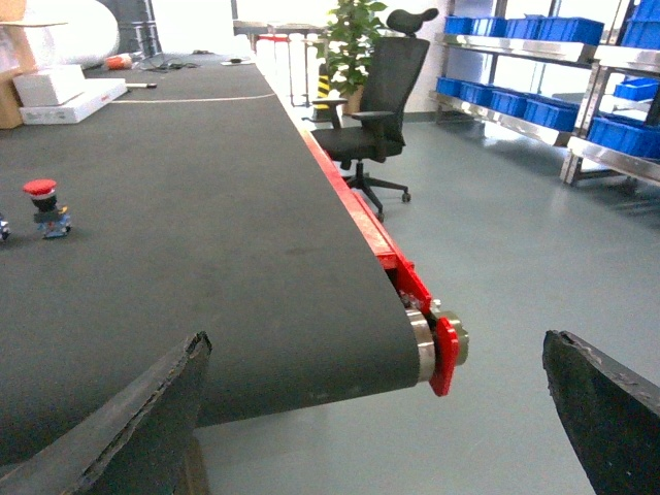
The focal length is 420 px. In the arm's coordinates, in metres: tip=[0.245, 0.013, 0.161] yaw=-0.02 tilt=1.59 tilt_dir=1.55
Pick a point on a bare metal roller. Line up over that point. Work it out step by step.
Bare metal roller: at (421, 347)
Going straight down, the gripper lands: below the image
Offset right in the image ≈ 0.081 m
Offset up in the image ≈ 0.266 m
Image right, in the arm's axes = (cos(yaw), sin(yaw)) = (cos(-0.02), sin(-0.02)) = (1.000, -0.020)
Image up, in the arm's axes = (-sin(yaw), cos(yaw)) = (0.020, 1.000)
Move = offset right * image right + offset up * image up = 0.081 * (1.000, -0.020) + 0.266 * (0.020, 1.000) = (0.086, 0.264) m
Target = tip + move = (0.245, 0.013) + (0.086, 0.264) = (0.331, 0.277) m
Length of the move = sqrt(0.086^2 + 0.264^2) = 0.278 m
Lined up to begin with (within 0.02 m)? 0.278 >= 0.02, so no
